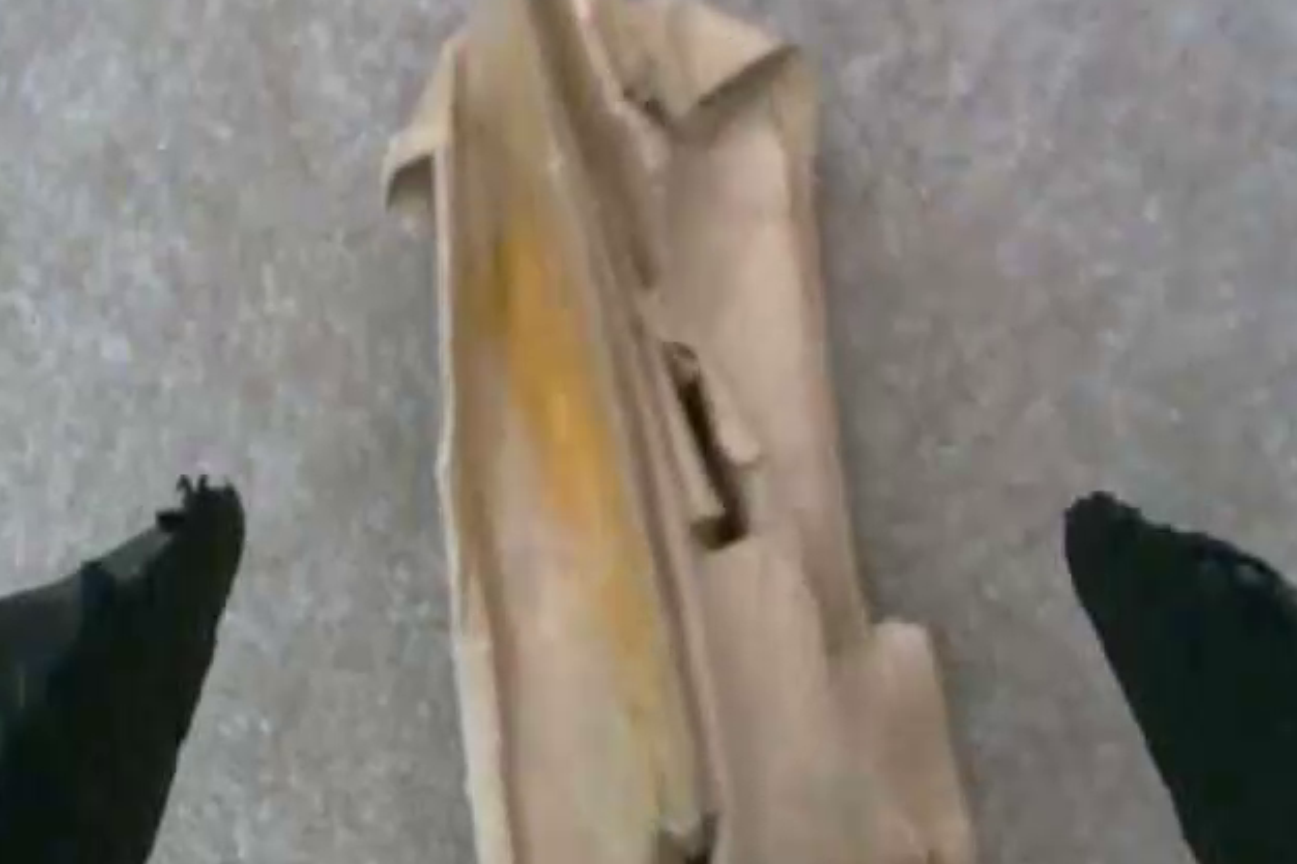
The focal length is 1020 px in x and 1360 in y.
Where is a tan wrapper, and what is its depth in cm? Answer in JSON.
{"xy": [659, 608], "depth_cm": 17.3}
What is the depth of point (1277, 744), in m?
0.093
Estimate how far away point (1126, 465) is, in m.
0.204
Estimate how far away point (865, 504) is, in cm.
21.1
